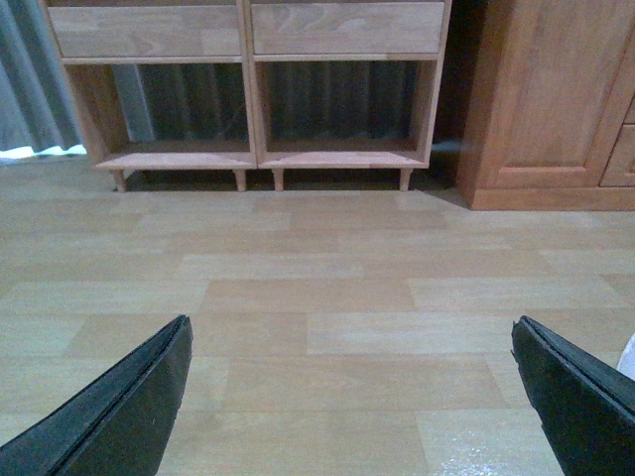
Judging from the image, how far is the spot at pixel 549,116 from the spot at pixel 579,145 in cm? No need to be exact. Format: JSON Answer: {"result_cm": 15}
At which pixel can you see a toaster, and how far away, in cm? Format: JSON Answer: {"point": null, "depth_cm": null}
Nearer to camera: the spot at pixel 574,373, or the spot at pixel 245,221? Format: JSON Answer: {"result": "spot at pixel 574,373"}
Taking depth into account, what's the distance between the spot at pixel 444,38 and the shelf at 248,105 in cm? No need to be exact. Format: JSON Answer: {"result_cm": 62}
